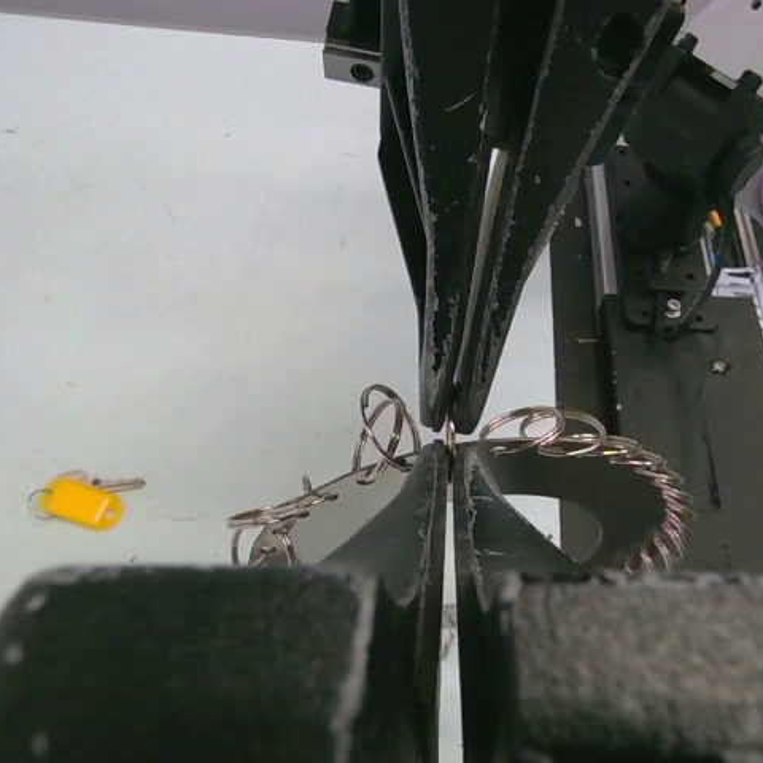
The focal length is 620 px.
What depth does the camera see the yellow-tagged key at pixel [75, 501] at (cm)? Digits only. Answer: 36.3
Any idea how wide the yellow-tagged key at pixel [75, 501] is (cm)? Digits only. Answer: 2.1
Tell me how long the yellow-tagged key at pixel [75, 501] is, end to end. Answer in cm. Digits only. Answer: 4.7
